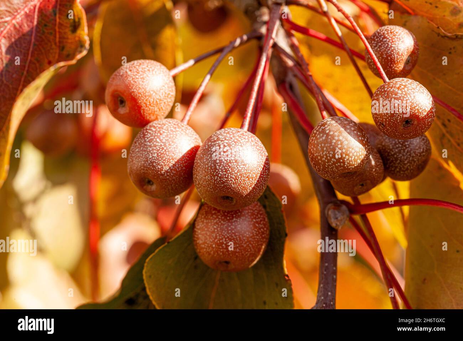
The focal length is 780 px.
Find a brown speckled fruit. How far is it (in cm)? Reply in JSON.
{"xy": [231, 169], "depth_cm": 10.0}
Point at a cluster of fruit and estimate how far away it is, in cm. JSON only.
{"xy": [194, 163], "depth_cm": 10.5}
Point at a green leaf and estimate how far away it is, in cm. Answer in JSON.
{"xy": [218, 283], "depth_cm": 12.3}
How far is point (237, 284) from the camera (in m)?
0.122
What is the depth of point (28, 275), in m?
0.173
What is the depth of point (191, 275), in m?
0.121
